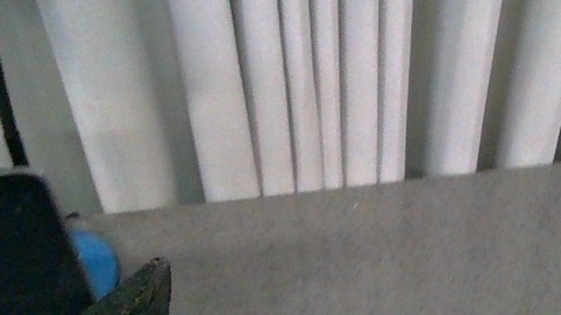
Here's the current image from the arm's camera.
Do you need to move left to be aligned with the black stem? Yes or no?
Yes.
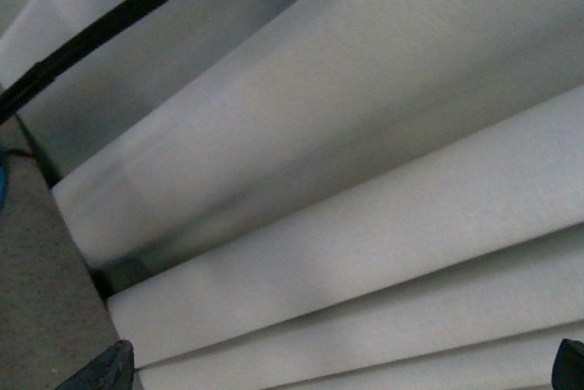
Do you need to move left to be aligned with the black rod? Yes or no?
Yes.
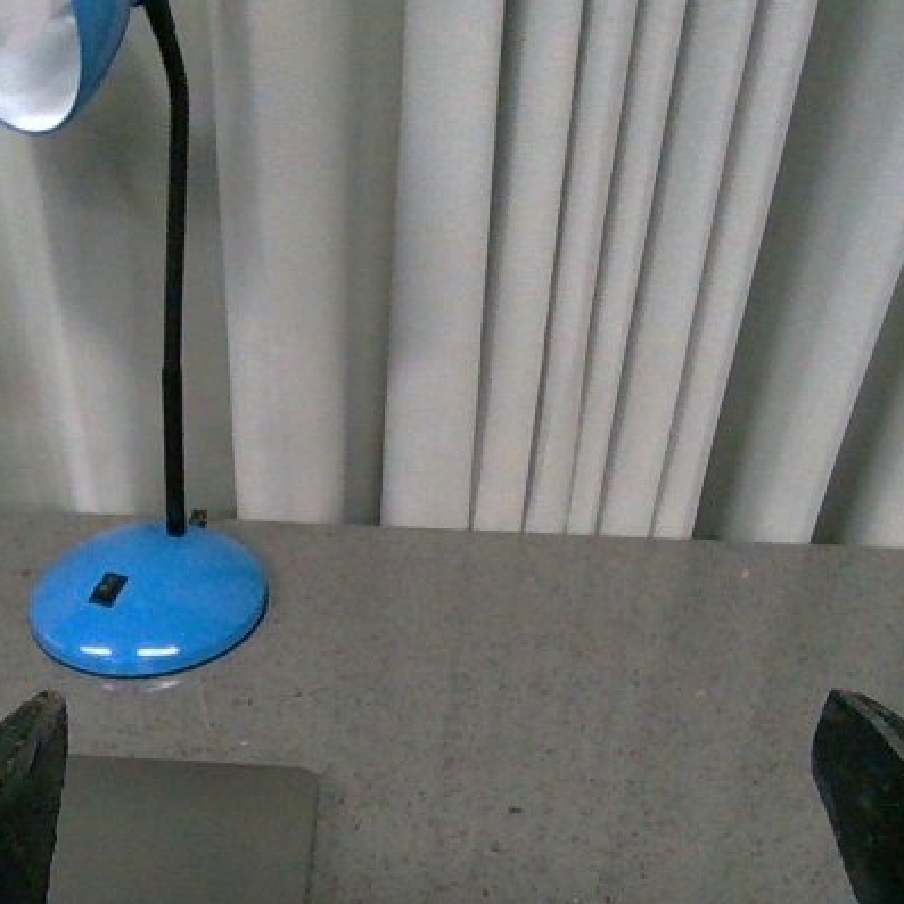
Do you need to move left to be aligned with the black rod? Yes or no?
Yes.
